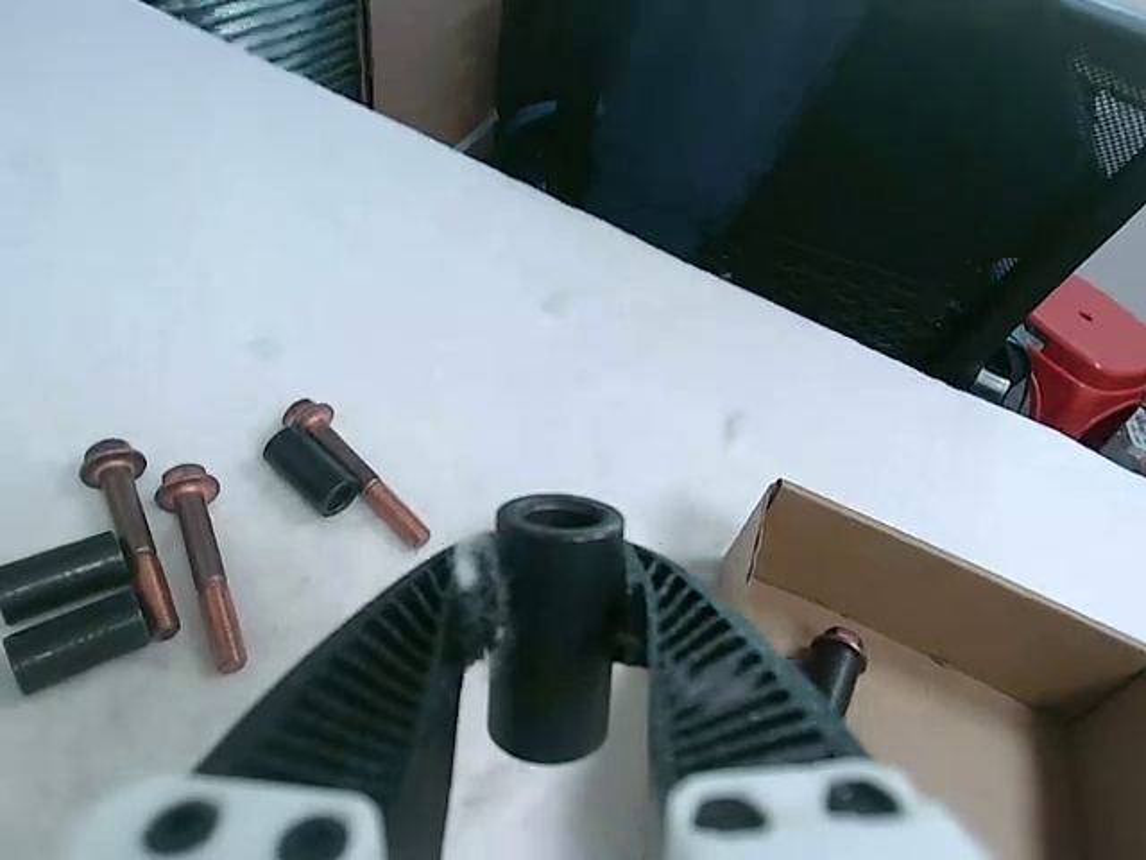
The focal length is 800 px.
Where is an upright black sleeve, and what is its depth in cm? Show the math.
Location: (552, 654)
Opposite edges: (497, 626), (633, 632)
Size in pixels = sqrt((633 - 497)**2 + (632 - 626)**2) = 136 px
True size ~ 2.0 cm
Depth = focal length * true size / size in pixels = 800 * 2.0 / 136 = 11.8 cm
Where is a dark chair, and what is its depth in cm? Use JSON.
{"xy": [860, 162], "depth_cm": 58.5}
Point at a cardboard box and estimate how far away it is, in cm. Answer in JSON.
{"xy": [949, 581], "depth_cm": 30.2}
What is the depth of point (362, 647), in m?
0.102
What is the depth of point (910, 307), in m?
0.722
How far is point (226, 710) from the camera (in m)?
0.241
